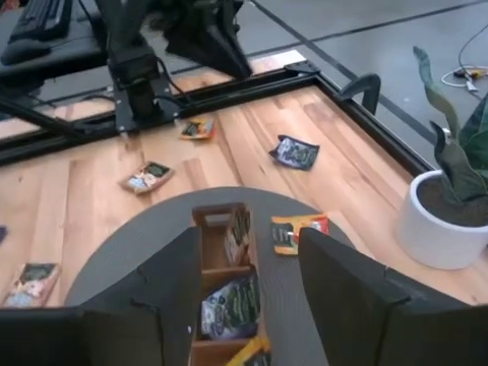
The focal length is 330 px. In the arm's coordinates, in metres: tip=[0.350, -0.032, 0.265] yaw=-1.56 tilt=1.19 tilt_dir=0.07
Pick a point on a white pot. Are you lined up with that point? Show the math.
White pot: pixel (445, 245)
Where the gripper would land, going straight down: below the image
Error right in the image ≈ 0.205 m
Error up in the image ≈ 0.151 m
Image right, in the arm's axes = (cos(yaw), sin(yaw)) = (cos(-1.56), sin(-1.56)) = (0.011, -1.000)
Image up, in the arm's axes = (-sin(yaw), cos(yaw)) = (1.000, 0.011)
Move = error right · image right + error up · image up = 0.205 · (0.011, -1.000) + 0.151 · (1.000, 0.011) = (0.153, -0.203) m
Goal = tip + move = (0.350, -0.032) + (0.153, -0.203) = (0.503, -0.235) m
Length of the move = √(0.153² + (-0.203)²) = 0.254 m
Lined up (within 0.02 m)? 0.254 ≥ 0.02, so no
